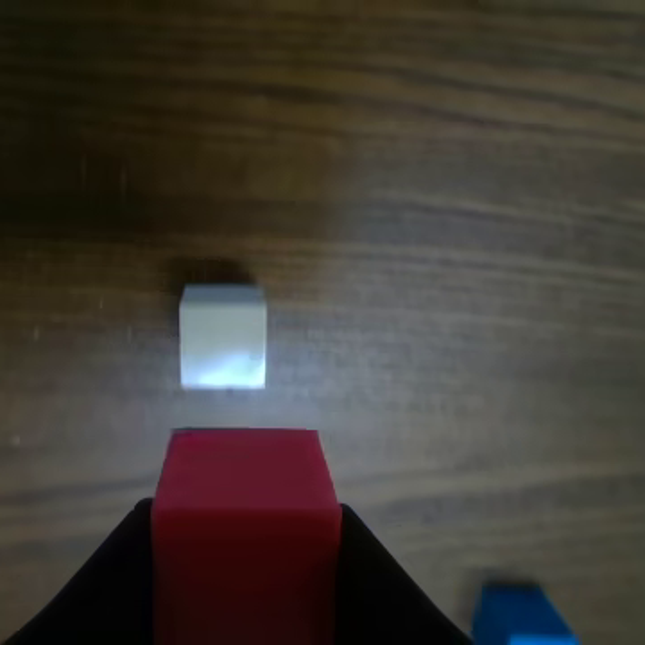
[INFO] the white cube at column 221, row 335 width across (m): 0.026
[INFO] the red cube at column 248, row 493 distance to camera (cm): 8.3
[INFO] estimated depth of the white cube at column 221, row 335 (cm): 17.6
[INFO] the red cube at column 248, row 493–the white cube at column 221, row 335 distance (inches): 3.8
